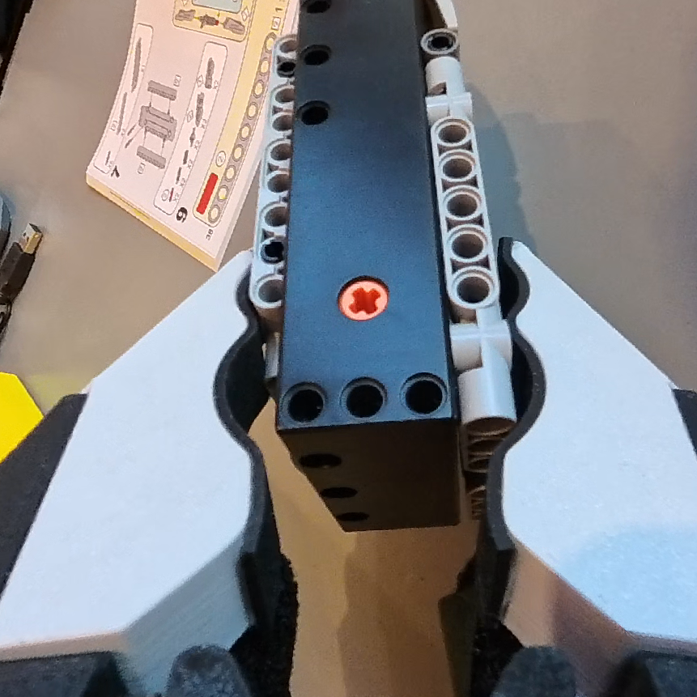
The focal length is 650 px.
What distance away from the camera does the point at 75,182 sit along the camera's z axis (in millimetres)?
337

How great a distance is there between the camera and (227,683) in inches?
2.43

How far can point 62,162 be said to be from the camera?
35.2 cm

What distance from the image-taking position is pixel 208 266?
248 mm

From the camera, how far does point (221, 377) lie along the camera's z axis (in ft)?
0.320

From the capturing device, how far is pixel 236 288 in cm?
11.5

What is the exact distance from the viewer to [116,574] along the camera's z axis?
0.236 feet

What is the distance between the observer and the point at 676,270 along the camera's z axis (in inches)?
5.28

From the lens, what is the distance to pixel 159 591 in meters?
0.070
